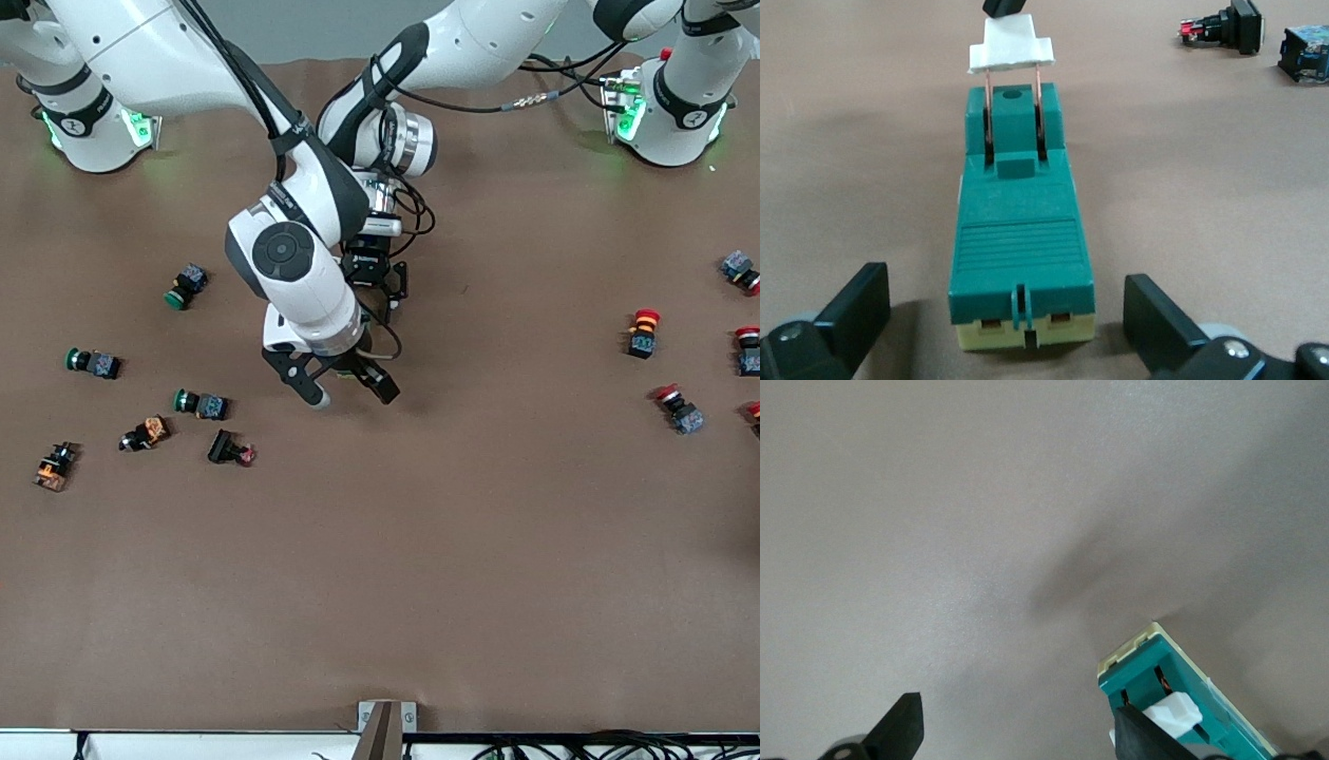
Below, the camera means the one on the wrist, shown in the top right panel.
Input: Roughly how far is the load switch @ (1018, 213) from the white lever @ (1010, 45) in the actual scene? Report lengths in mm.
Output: 89 mm
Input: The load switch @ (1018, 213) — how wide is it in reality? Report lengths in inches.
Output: 1.6 in
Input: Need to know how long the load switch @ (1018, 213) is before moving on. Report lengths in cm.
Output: 10.6 cm
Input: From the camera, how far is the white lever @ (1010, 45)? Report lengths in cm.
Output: 19.9 cm
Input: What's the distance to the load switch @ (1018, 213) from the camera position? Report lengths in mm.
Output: 143 mm
